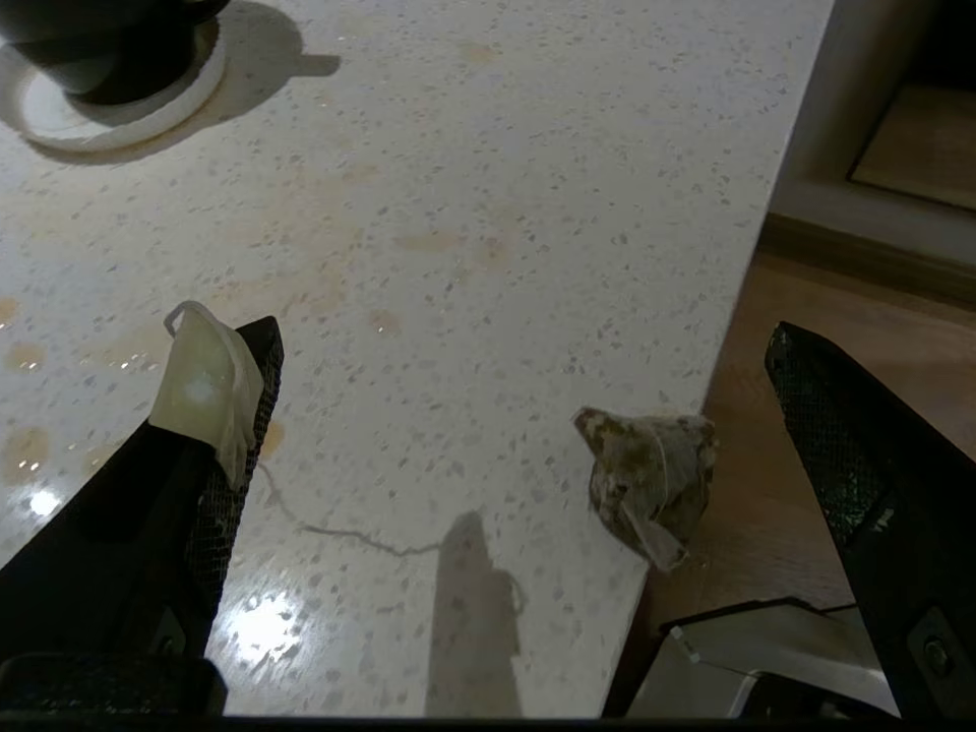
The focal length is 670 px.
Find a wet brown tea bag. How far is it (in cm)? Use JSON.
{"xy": [648, 487], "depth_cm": 16.0}
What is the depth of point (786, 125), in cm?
25.3
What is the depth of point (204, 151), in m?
0.263
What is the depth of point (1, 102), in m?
0.278
